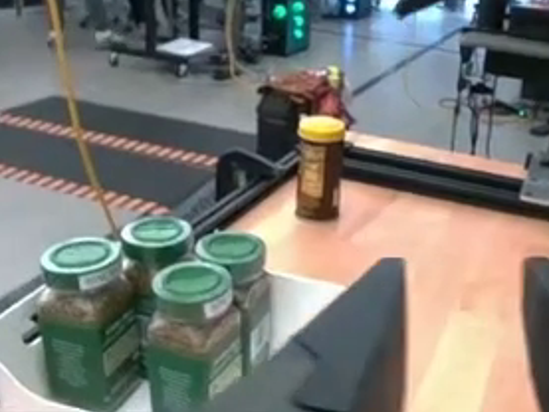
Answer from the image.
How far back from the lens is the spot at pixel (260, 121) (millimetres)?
2861mm.
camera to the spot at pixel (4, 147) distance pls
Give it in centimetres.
330.6cm.
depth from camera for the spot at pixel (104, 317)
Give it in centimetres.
41.4cm.
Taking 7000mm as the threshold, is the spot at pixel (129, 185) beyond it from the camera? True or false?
False.
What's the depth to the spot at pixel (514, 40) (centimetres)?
101.8cm.
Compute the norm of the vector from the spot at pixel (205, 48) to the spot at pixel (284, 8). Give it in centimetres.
85.4cm.
